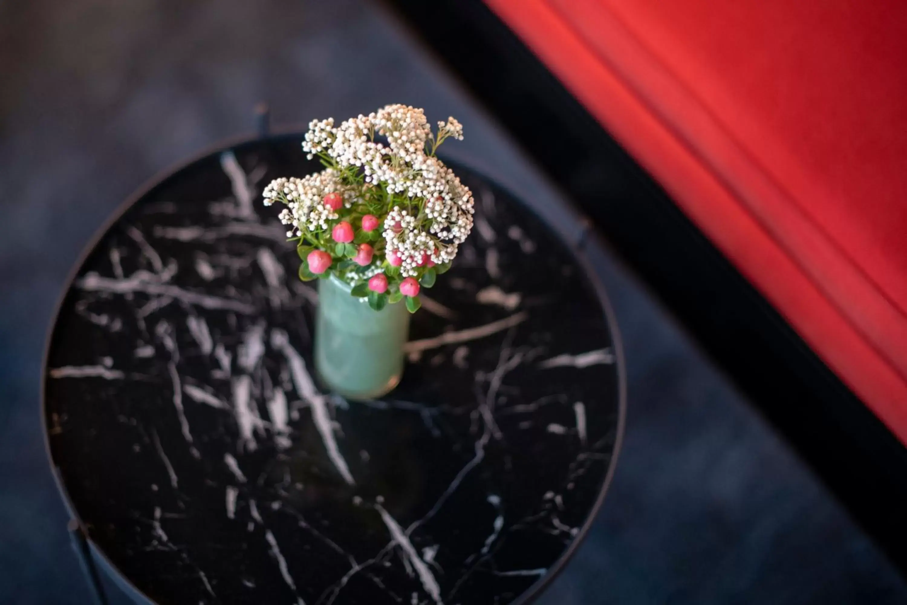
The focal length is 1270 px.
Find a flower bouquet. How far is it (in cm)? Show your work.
Position in the image: (372, 236)
Opposite edges: (353, 396), (388, 105)
Apparent span = √((388 - 353)² + (396 - 105)²) = 293 px
Physical span ≈ 19.7 cm
Depth = focal length · physical span / apparent span = 1270 · 19.7 / 293 = 85.4 cm
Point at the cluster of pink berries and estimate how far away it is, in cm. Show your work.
Position in the image: (361, 252)
Opposite edges: (324, 203), (418, 290)
Apparent span = √((418 - 324)² + (290 - 203)²) = 128 px
Physical span ≈ 8.5 cm
Depth = focal length · physical span / apparent span = 1270 · 8.5 / 128 = 84.3 cm
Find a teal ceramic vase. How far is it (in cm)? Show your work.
Position in the image: (357, 342)
Opposite edges: (332, 275), (379, 396)
Apparent span = √((379 - 332)² + (396 - 275)²) = 130 px
Physical span ≈ 10.2 cm
Depth = focal length · physical span / apparent span = 1270 · 10.2 / 130 = 99.6 cm
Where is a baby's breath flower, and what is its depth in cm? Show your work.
Position in the image: (389, 170)
Opposite edges: (273, 181), (473, 211)
Apparent span = √((473 - 273)² + (211 - 181)²) = 202 px
Physical span ≈ 13.3 cm
Depth = focal length · physical span / apparent span = 1270 · 13.3 / 202 = 83.6 cm
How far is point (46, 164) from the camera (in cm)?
140.4
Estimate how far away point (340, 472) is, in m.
1.020
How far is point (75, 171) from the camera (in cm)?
140.3
